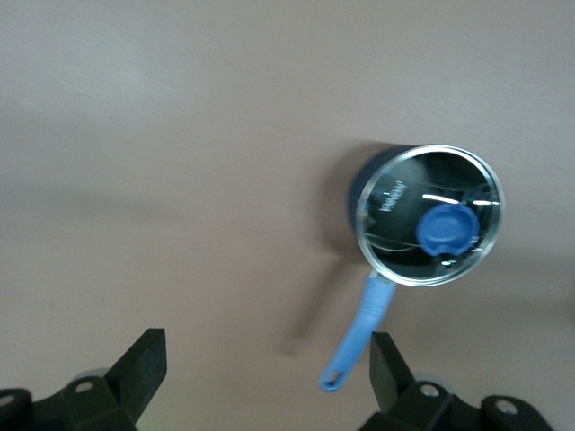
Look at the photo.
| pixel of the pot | (429, 215) |
